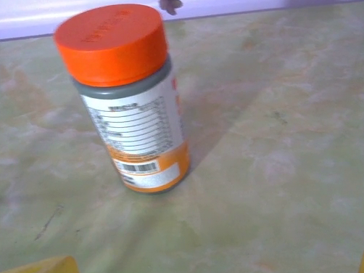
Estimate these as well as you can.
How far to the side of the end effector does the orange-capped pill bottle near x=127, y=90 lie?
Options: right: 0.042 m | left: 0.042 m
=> left: 0.042 m
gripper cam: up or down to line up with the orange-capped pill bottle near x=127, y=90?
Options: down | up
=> up
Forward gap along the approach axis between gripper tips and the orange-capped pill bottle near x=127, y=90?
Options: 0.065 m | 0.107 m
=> 0.065 m
